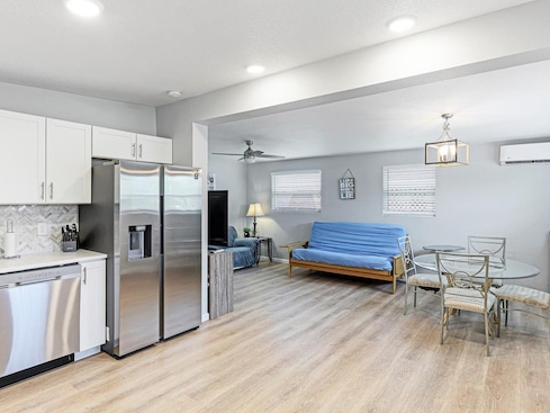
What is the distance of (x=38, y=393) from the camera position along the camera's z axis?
2526mm

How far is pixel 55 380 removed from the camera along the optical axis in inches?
106

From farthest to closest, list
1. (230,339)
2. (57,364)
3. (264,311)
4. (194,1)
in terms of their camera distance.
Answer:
(264,311) → (230,339) → (57,364) → (194,1)

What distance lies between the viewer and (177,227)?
3464 mm

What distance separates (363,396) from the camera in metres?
2.45

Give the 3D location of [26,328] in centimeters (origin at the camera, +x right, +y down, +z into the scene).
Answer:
(-190, 93, 268)

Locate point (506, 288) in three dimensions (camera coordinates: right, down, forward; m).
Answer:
(2.56, 0.90, 3.74)

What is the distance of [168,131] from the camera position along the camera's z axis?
3977 millimetres

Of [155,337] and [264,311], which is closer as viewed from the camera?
[155,337]

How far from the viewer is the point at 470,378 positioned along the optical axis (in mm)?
2686

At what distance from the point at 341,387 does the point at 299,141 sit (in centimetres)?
377

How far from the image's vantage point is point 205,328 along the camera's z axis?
3.77 metres

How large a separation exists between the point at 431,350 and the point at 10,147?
4.09 m

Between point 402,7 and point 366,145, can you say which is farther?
point 366,145

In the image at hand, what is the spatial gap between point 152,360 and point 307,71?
2.78 m

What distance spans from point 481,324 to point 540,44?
319cm

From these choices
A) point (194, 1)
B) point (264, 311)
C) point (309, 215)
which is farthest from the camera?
point (309, 215)

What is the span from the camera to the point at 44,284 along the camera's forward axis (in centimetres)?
276

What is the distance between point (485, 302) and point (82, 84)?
169 inches

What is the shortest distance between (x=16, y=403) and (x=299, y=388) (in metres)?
1.96

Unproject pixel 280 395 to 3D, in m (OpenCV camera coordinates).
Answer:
(0.04, 1.35, 2.47)

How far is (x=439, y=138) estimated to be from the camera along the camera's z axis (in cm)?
507

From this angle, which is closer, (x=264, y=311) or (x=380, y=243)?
(x=264, y=311)
